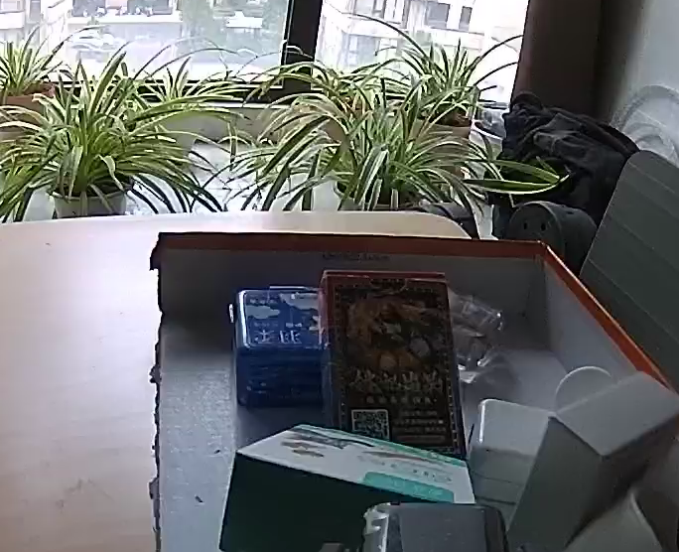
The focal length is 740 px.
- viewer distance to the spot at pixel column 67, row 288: 429 mm
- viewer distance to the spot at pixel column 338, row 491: 192 mm
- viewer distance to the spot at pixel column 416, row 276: 339 mm
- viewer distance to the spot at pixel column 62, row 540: 258 mm
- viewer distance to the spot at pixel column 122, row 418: 327 mm
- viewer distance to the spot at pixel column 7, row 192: 1172 mm
